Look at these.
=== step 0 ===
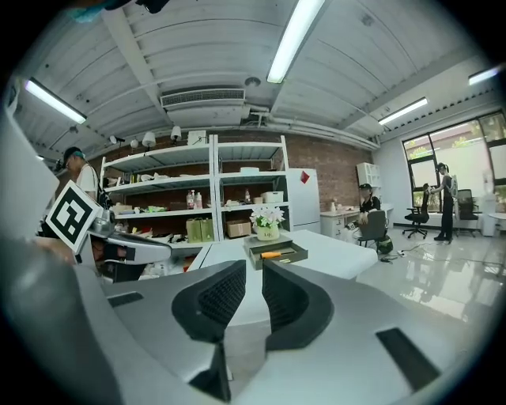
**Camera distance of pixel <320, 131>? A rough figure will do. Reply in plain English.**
Pixel <320, 131> has a depth from the camera of 7 ft.

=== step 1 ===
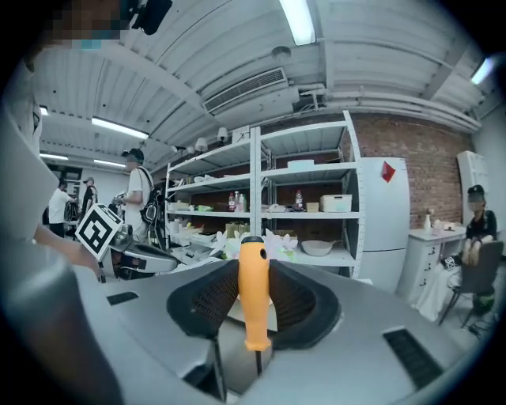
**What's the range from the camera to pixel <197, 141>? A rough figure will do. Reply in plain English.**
The camera sees pixel <197, 141> at a depth of 6 ft.

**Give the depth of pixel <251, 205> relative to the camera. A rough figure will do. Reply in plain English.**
Relative to the camera, pixel <251, 205> sits at a depth of 4 ft.

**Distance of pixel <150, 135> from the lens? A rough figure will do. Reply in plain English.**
The z-distance from the camera to pixel <150, 135> is 7 ft.

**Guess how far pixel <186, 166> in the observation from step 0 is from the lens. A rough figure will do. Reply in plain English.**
The depth at pixel <186, 166> in the observation from step 0 is 6 ft.

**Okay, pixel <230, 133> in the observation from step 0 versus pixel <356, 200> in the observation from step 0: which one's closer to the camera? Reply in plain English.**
Between pixel <230, 133> in the observation from step 0 and pixel <356, 200> in the observation from step 0, the one that comes first in depth is pixel <230, 133> in the observation from step 0.

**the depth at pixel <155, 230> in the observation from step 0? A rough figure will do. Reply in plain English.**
Looking through the camera, pixel <155, 230> in the observation from step 0 is about 6 ft away.

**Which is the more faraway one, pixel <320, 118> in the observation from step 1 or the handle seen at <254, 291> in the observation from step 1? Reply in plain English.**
Ranking pixel <320, 118> in the observation from step 1 and the handle seen at <254, 291> in the observation from step 1 by depth, the farther comes out as pixel <320, 118> in the observation from step 1.

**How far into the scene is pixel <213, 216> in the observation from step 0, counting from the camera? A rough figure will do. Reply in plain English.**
In camera coordinates, pixel <213, 216> in the observation from step 0 has a depth of 5 ft.

